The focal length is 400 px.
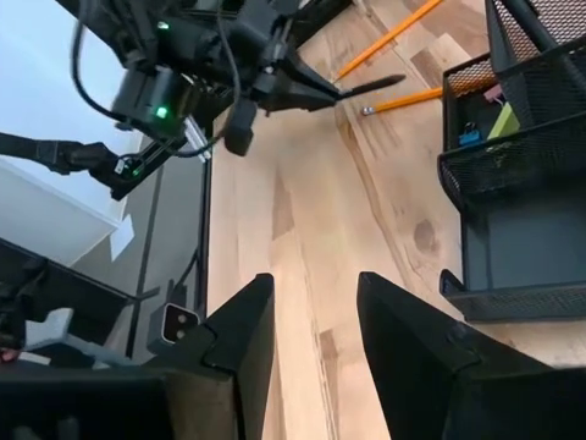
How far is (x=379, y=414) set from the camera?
0.265 metres

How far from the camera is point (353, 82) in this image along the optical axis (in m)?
0.487

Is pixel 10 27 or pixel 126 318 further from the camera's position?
pixel 10 27

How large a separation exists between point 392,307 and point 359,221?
0.939 feet

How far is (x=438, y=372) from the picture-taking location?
0.209 ft

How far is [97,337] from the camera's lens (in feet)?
7.244

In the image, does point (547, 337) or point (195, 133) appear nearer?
point (547, 337)

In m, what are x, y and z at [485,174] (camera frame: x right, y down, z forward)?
(0.135, -0.032, 0.280)

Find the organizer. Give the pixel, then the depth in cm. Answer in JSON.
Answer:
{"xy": [546, 183], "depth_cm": 27.2}

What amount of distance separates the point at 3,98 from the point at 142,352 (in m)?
1.974

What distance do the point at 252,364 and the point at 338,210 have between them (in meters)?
0.330

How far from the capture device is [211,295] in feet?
1.475

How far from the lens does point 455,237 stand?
11.67 inches

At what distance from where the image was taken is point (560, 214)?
0.841 feet

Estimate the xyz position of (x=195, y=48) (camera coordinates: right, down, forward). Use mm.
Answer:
(-97, -171, 392)

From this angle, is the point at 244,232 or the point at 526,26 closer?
the point at 526,26

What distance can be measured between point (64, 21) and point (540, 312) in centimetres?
354.3

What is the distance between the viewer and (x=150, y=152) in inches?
30.89
